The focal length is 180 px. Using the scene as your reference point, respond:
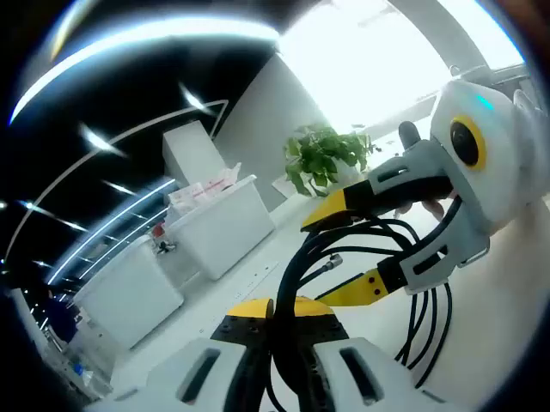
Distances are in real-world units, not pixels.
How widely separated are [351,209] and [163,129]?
349.3 cm

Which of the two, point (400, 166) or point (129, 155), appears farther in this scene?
point (129, 155)

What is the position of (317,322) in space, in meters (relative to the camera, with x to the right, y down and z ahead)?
(0.017, 0.052, 0.071)

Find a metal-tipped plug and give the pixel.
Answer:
(333, 260)

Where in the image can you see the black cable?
(296, 257)

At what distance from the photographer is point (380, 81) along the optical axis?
1.45 metres

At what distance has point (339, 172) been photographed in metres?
0.74

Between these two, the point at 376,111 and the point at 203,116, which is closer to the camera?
the point at 376,111

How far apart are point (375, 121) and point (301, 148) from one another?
1.64 meters

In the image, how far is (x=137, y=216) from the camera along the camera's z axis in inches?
152.43

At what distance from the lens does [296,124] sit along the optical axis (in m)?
2.47

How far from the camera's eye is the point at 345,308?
19.8 centimetres

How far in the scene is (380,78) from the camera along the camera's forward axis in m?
1.42

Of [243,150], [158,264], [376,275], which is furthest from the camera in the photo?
[243,150]

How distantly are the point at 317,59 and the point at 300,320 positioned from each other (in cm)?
261.6

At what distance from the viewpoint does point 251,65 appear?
7.520ft

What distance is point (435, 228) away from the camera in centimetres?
8.4

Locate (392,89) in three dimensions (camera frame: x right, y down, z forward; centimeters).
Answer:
(124.6, -134.7, 141.5)

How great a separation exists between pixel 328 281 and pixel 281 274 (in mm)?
139
